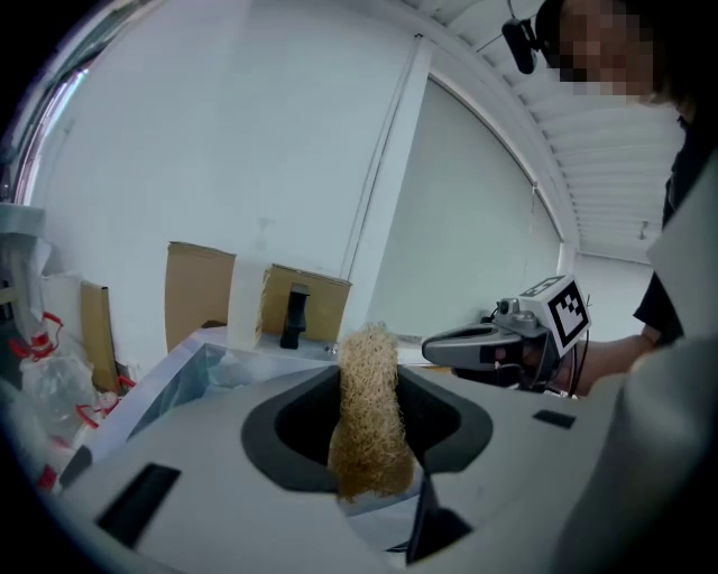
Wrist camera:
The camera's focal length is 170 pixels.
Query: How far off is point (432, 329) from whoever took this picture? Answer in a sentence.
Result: Point (432, 329) sits 102.1 centimeters from the camera.
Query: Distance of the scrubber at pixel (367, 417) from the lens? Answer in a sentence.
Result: In camera coordinates, the scrubber at pixel (367, 417) has a depth of 9.2 centimeters.
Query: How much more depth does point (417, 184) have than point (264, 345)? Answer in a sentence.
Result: The offset in depth of point (417, 184) relative to point (264, 345) is 41.2 centimeters.
